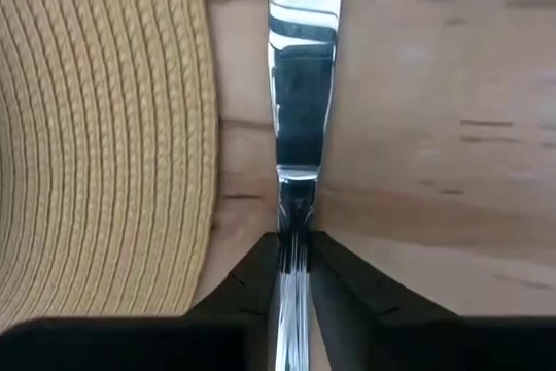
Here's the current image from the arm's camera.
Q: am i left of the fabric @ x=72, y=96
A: No.
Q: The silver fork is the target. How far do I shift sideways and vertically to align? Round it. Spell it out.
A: Right by zero centimetres, then up by seven centimetres.
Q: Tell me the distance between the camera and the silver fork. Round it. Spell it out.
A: Nine centimetres.
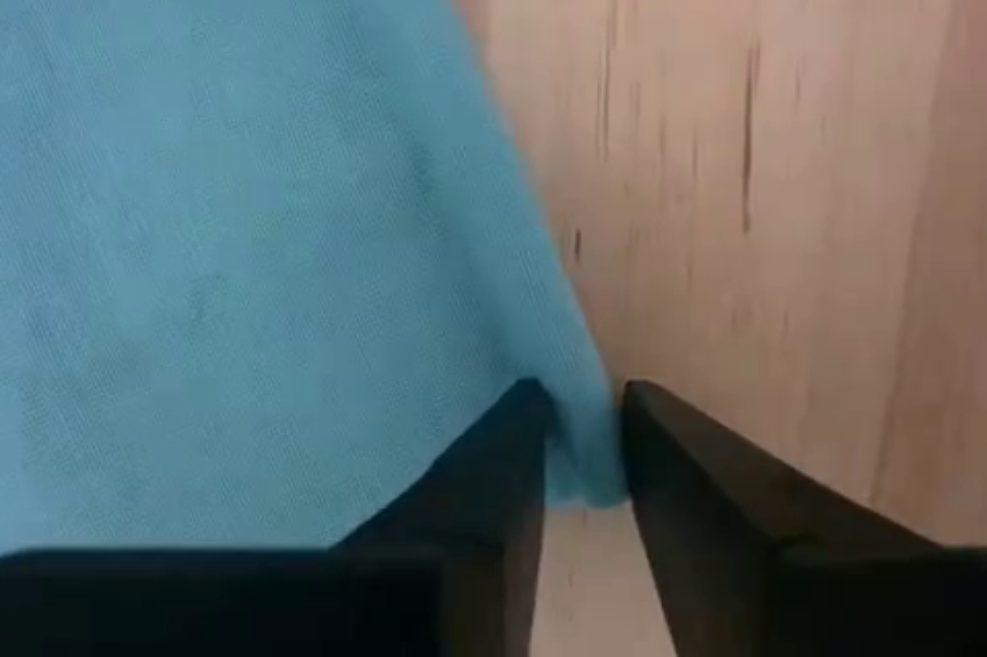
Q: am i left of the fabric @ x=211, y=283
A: No.
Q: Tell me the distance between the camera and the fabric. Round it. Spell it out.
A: Eleven centimetres.
